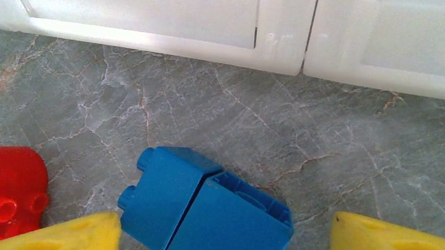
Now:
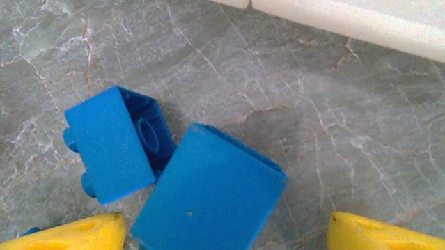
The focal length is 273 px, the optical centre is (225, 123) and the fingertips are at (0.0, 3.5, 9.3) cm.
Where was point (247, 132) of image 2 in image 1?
[303, 181]
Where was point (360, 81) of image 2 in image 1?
[408, 123]
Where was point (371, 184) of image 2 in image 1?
[436, 223]
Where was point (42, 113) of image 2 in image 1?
[108, 178]
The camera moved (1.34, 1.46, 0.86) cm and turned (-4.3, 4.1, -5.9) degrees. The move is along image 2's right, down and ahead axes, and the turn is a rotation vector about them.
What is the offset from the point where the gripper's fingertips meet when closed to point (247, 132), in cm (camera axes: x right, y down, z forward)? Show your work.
In image 1: (303, 181)
Lens distortion: small
Corrected for the turn = (303, 181) rotated by (4.3, -4.1, 5.9) degrees = (276, 166)
Parallax in y = 166 - 132 = 34 px
Pixels from centre = 166 - 123 = 43 px
Depth = (focal length * move down - pixels from centre * move ahead) / parallax = (273 * 1.46 - 43 * 0.86) / 34 = (398.58 - 36.98) / 34 = 361.6 / 34 = 10.6 cm
Right of the camera = (x - centre x) * depth / focal length = (247 - 225) * 10.6 / 273 = 0.9 cm
Down from the camera = (y - centre y) * depth / focal length = (132 - 123) * 10.6 / 273 = 0.3 cm
From the fingertips = (right, down, depth) - fingertips = (0.9, 0.3, 10.6) - (0.0, 3.5, 9.3) = (0.9, -3.2, 1.3) cm
Would closing now pinch that exact spot? no
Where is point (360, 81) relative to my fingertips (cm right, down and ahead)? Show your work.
In image 1: (408, 123)
Lens distortion: small
Corrected for the turn = (408, 123) rotated by (4.3, -4.1, 5.9) degrees = (381, 120)
Parallax in y = 120 - 81 = 39 px
Pixels from centre = 120 - 123 = -3 px
Depth = (focal length * move down - pixels from centre * move ahead) / parallax = (273 * 1.46 - (-3) * 0.86) / 39 = (398.58 - (-2.58)) / 39 = 401.16 / 39 = 10.3 cm
Right of the camera = (x - centre x) * depth / focal length = (360 - 225) * 10.3 / 273 = 5.1 cm
Down from the camera = (y - centre y) * depth / focal length = (81 - 123) * 10.3 / 273 = -1.6 cm
From the fingertips = (right, down, depth) - fingertips = (5.1, -1.6, 10.3) - (0.0, 3.5, 9.3) = (5.1, -5.1, 1.0) cm
Would closing now pinch that exact spot? no
